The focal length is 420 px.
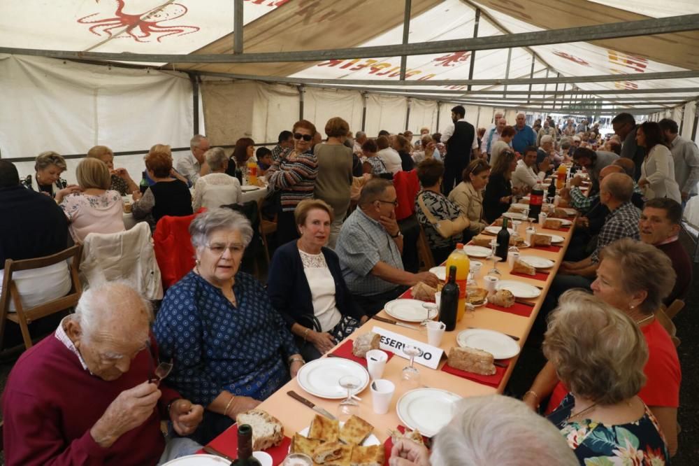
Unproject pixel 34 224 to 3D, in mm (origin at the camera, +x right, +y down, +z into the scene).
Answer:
(-2215, -61, 2979)

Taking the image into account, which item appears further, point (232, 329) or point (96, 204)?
point (96, 204)

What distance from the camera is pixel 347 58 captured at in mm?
2961

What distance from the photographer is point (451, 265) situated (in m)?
2.10

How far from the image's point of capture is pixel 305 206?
8.38 ft

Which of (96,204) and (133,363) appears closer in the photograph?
(133,363)

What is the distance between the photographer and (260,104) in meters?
8.70

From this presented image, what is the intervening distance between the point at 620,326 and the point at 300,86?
9.22 m

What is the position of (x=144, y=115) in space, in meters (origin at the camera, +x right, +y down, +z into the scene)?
(-3.17, -1.82, 6.54)

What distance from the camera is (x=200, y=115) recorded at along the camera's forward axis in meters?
7.50

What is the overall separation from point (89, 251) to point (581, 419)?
3.34 meters

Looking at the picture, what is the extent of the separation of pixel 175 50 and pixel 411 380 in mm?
5105

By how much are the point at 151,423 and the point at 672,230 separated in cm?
324

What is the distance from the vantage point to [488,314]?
2305 millimetres

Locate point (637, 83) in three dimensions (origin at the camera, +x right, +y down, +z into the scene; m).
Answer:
(5.39, -2.79, 7.93)

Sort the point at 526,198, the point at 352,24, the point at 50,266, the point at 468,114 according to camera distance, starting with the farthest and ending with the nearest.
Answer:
the point at 468,114
the point at 526,198
the point at 352,24
the point at 50,266

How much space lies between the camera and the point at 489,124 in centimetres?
2222

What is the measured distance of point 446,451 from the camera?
790 millimetres

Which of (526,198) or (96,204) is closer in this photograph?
(96,204)

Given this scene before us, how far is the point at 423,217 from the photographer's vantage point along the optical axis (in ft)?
13.2

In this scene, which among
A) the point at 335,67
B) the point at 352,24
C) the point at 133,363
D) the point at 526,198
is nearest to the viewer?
the point at 133,363

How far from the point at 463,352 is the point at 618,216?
252cm

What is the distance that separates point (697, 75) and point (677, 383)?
12.5 ft
